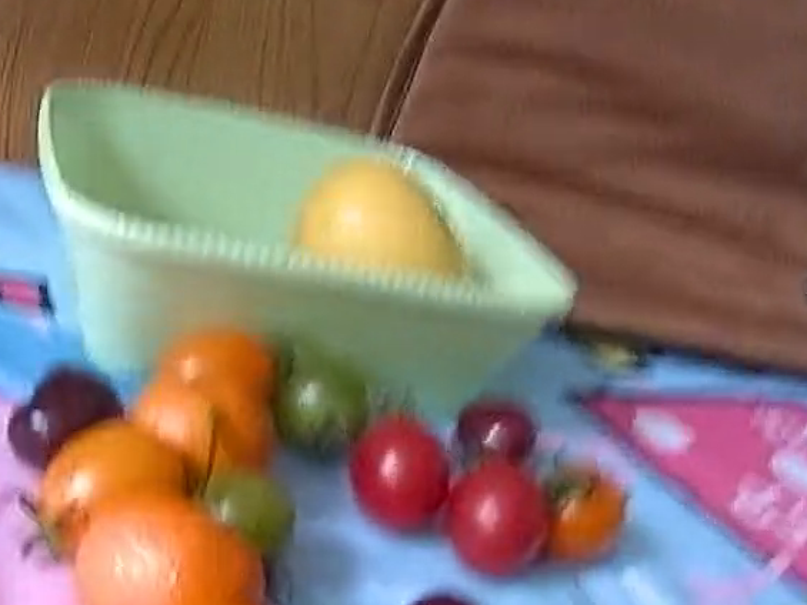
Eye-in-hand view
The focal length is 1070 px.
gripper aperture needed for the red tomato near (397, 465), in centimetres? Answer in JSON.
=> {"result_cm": 2.6}
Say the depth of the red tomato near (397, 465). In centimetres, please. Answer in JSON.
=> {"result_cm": 27.8}
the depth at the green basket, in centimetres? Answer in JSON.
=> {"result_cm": 42.6}
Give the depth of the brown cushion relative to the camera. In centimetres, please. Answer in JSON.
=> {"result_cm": 56.2}
